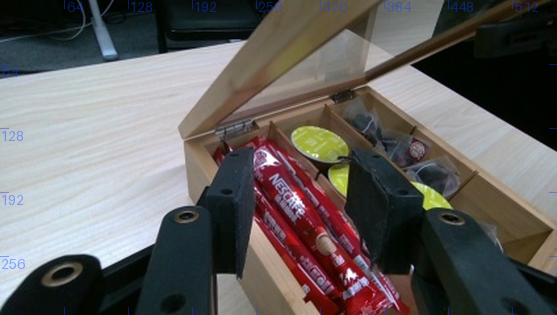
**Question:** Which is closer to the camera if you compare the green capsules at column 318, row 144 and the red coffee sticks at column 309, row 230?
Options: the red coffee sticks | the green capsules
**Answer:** the red coffee sticks

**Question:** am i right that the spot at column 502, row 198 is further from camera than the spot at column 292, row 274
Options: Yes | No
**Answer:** Yes

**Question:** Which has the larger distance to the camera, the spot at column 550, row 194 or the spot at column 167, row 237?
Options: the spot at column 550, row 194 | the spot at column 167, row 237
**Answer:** the spot at column 550, row 194

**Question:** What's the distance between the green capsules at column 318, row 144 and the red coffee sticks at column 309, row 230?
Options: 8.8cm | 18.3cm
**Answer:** 8.8cm

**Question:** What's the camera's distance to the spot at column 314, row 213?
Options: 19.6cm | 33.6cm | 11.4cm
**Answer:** 19.6cm

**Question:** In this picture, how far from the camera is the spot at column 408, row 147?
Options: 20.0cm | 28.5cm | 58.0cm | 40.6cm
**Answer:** 28.5cm

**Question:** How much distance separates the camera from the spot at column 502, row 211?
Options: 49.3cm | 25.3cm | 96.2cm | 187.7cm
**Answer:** 25.3cm

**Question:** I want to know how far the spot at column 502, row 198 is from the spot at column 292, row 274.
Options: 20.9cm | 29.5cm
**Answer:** 20.9cm

